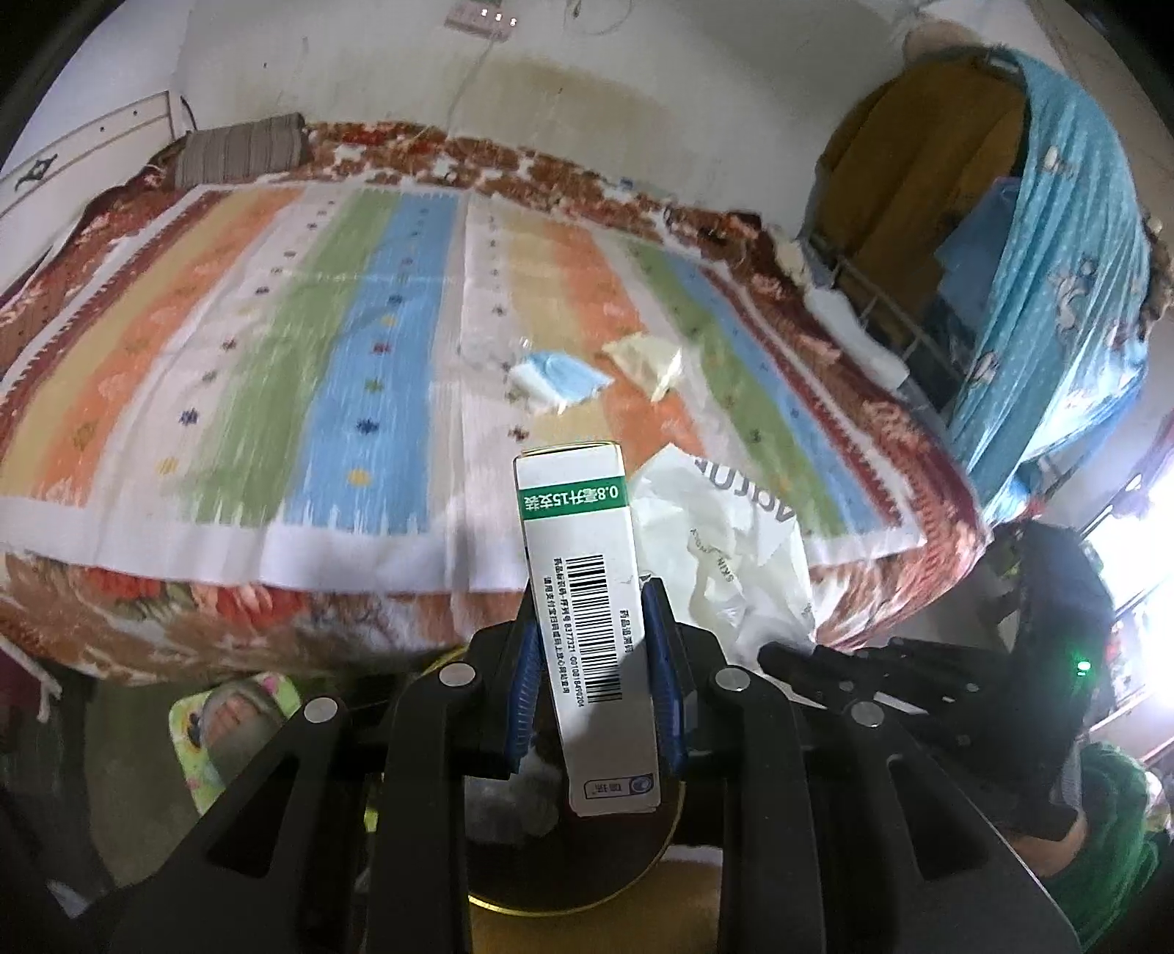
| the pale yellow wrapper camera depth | 531 mm. |
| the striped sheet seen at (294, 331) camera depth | 403 mm. |
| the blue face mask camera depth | 483 mm. |
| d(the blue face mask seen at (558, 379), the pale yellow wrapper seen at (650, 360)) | 123 mm. |
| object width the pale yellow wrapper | 88 mm. |
